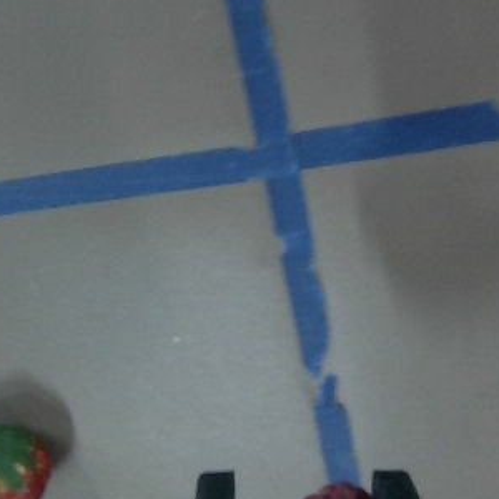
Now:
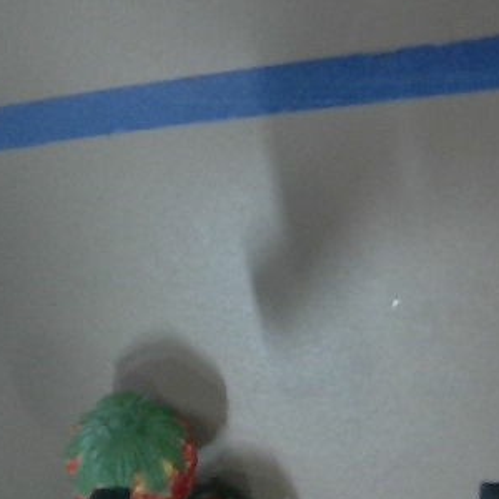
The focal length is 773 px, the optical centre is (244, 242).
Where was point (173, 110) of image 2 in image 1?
[2, 206]
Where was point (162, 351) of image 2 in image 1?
[16, 385]
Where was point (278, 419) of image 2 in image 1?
[107, 432]
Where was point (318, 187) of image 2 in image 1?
[111, 257]
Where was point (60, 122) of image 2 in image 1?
out of view
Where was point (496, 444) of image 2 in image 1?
[262, 440]
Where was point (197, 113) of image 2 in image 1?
[19, 208]
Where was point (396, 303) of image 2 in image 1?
[178, 340]
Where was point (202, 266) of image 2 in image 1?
[37, 319]
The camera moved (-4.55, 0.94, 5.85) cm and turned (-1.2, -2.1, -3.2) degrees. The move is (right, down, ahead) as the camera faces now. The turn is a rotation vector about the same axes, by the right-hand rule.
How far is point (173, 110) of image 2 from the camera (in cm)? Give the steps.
Same point in image 1: (2, 206)
Lens distortion: small
Corrected for the turn = (2, 206) rotated by (1.2, 2.1, 3.2) degrees = (35, 178)
Shift in x = 35 - 173 = -138 px
Pixels from centre = 35 - 244 = -209 px
Depth = (focal length * move right - pixels from centre * move ahead) / shift = (773 * (-4.55) - (-209) * 5.85) / (-138) = (-3517.15 - (-1222.65)) / (-138) = -2294.5 / (-138) = 16.6 cm
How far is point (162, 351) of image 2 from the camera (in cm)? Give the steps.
Same point in image 1: (16, 385)
Lens distortion: small
Corrected for the turn = (16, 385) rotated by (1.2, 2.1, 3.2) degrees = (40, 355)
Shift in x = 40 - 162 = -122 px
Pixels from centre = 40 - 244 = -204 px
Depth = (focal length * move right - pixels from centre * move ahead) / shift = (773 * (-4.55) - (-204) * 5.85) / (-122) = (-3517.15 - (-1193.4)) / (-122) = -2323.75 / (-122) = 19.0 cm
